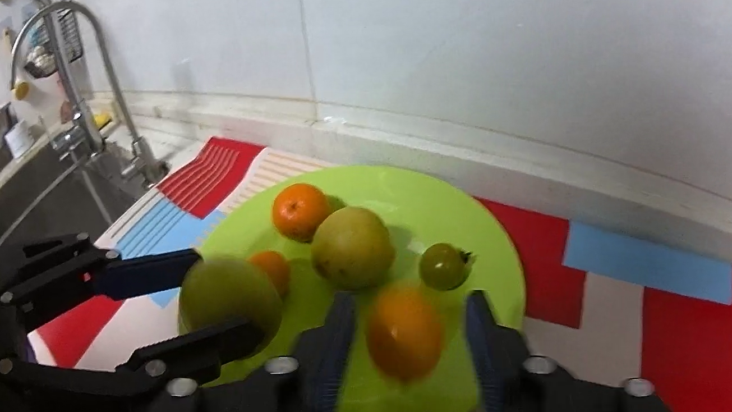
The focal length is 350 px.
### What's the minimum gripper opening that fits around the green tomato @ (443, 265), in millimetres?
30 mm

### closer one? the orange @ (299, 206) / the tap @ (144, 163)
The orange

### Give me the direct distance from the tap @ (144, 163) to the orange @ (299, 206). In millimetres, please.
269 mm

